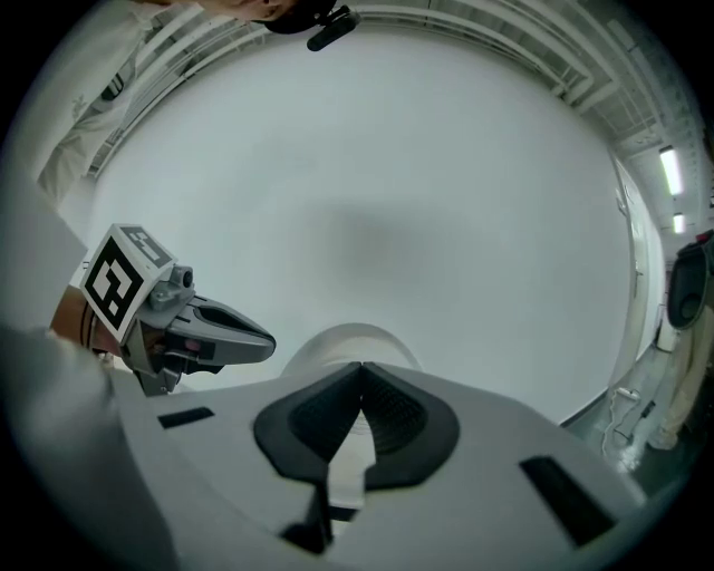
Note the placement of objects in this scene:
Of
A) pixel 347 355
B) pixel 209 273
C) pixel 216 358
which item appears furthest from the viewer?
pixel 209 273

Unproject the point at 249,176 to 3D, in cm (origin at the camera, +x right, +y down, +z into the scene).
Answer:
(-35.1, -33.2, 42.8)

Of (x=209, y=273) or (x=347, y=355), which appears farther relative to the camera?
(x=209, y=273)

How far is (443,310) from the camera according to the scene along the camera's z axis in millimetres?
410

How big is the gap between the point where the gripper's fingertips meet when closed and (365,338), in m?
0.28

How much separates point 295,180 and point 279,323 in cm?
40.9

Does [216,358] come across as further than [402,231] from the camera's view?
No

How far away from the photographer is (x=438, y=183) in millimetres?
403

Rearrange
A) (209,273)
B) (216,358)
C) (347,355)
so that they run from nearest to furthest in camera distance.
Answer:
(216,358) → (347,355) → (209,273)

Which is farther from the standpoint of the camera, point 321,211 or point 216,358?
point 321,211

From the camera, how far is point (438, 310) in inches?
16.15

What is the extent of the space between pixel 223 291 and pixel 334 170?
0.49 m

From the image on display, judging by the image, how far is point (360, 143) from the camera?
0.41 m

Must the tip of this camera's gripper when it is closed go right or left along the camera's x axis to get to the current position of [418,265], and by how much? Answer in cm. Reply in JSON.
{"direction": "right", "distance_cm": 15.7}

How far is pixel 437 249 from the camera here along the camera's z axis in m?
0.41

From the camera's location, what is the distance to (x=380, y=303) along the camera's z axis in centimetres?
41.5

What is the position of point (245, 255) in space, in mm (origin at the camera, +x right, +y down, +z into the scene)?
(-333, -73, 435)

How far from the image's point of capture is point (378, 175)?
1.346 feet

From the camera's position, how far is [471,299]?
0.41 m

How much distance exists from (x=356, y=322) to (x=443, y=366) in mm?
290

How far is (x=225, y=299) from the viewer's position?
0.44 metres

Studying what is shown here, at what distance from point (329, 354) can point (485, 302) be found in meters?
0.44

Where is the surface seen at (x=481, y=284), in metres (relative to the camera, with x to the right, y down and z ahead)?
(0.335, 0.011, 0.404)

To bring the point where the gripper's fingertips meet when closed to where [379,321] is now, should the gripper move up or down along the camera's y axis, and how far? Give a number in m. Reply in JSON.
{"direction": "down", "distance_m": 0.050}

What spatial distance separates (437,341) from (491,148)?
2.140 feet

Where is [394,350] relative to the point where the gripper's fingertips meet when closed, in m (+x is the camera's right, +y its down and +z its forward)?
(0.086, 0.107, 0.257)

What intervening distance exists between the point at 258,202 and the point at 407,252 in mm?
453
